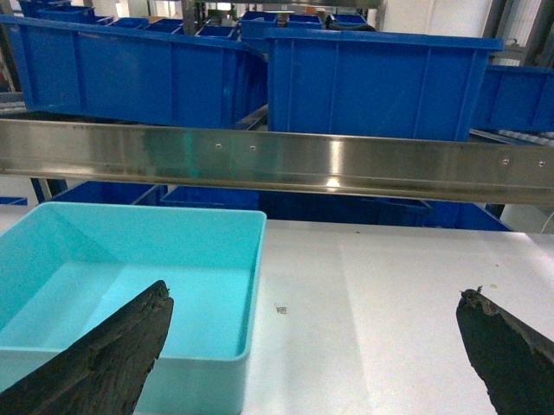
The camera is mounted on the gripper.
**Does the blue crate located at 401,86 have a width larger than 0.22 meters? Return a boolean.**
false

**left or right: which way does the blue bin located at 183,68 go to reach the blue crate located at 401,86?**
right

